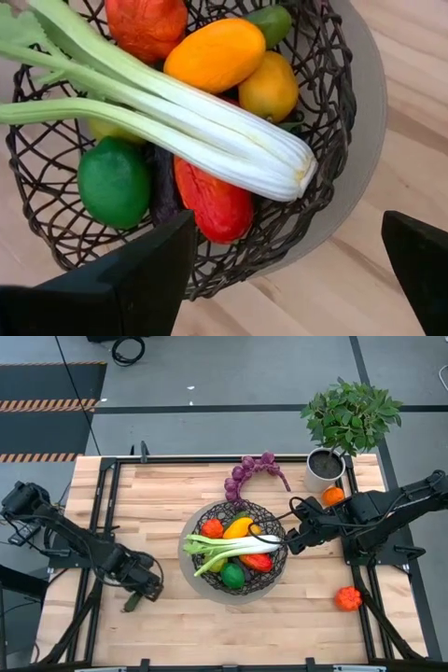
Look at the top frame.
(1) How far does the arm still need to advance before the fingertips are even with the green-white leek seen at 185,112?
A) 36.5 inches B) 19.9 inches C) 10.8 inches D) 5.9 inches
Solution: D
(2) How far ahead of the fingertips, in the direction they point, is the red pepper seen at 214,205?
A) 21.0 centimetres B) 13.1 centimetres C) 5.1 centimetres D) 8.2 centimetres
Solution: B
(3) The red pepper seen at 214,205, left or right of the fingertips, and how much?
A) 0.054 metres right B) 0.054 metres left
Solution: B
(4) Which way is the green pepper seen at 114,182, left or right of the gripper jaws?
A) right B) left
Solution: B
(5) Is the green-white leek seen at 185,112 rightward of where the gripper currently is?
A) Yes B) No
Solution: B
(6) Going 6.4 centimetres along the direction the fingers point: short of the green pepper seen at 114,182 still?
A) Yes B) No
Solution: A
